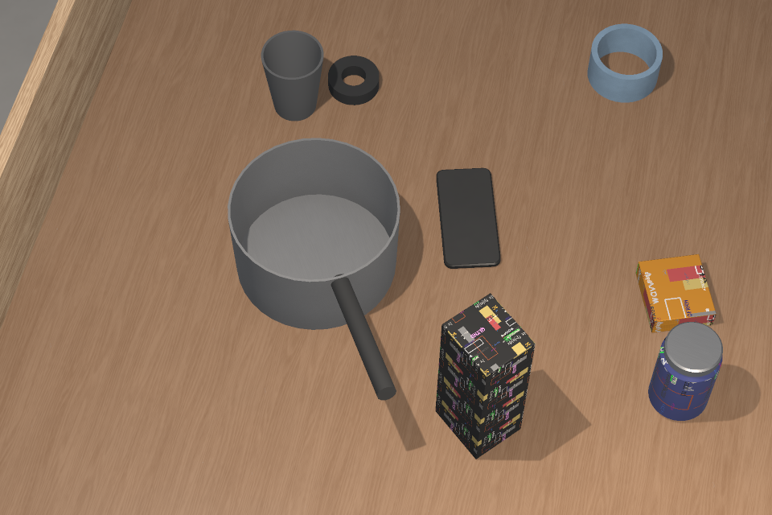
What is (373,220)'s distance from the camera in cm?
210.5

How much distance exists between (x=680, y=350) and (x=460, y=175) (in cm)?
40.2

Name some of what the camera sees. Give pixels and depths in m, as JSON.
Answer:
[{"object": "cup", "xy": [293, 72], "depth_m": 2.191}]

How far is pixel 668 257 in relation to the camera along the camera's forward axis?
6.840ft

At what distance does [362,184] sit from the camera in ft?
6.811

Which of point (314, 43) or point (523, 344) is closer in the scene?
point (523, 344)

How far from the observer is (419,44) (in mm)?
2256

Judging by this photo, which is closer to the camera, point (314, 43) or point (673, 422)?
point (673, 422)

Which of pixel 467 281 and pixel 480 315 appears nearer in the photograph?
pixel 480 315

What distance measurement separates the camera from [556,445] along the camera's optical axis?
6.396 feet

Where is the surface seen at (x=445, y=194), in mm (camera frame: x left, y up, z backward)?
(-73, 78, -2121)

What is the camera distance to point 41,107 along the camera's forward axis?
201.1 centimetres

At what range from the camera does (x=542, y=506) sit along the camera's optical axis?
1.909m

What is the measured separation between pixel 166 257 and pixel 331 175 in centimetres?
22.5

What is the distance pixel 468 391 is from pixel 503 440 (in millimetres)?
136

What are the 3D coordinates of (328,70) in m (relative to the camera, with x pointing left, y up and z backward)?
(0.075, 0.244, -2.232)

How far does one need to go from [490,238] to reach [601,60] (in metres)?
0.324

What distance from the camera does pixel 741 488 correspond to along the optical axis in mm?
1924
